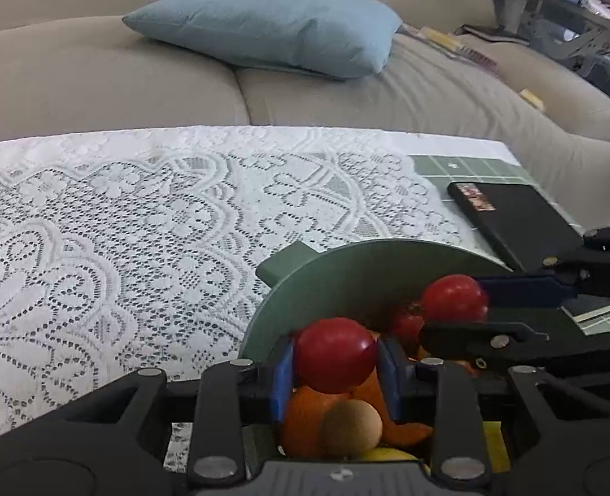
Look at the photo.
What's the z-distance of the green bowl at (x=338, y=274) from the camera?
22.2 cm
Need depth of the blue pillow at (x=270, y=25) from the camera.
58.9 cm
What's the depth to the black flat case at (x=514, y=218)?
41.6 cm
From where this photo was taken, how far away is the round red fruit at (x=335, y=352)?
14.0 cm
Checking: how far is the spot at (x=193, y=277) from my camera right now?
30.0 cm
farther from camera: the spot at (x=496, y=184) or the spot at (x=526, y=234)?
The spot at (x=496, y=184)
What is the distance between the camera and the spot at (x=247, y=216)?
36.1 cm
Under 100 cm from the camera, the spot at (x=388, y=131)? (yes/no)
Yes
